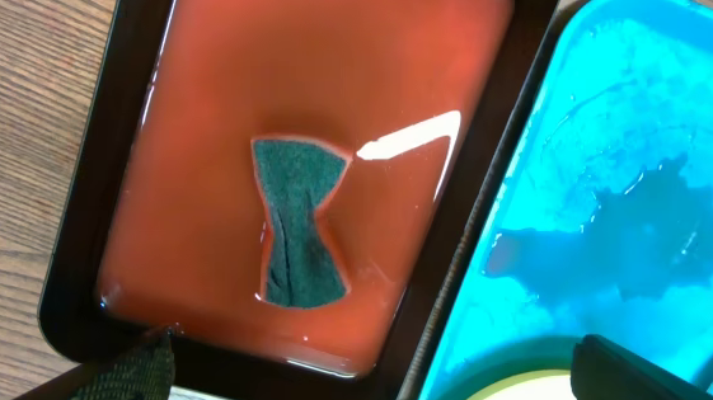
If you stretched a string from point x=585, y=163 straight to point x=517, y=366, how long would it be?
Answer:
14.1 cm
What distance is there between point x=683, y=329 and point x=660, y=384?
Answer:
27.7 cm
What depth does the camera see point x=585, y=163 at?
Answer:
24.9 cm
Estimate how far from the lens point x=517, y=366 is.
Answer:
27.1 cm
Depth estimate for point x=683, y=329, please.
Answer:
27.2 cm
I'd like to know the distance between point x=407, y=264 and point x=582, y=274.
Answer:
11.8 cm
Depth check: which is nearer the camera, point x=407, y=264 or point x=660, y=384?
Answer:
Point x=660, y=384
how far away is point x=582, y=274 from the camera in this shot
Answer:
26.1 cm
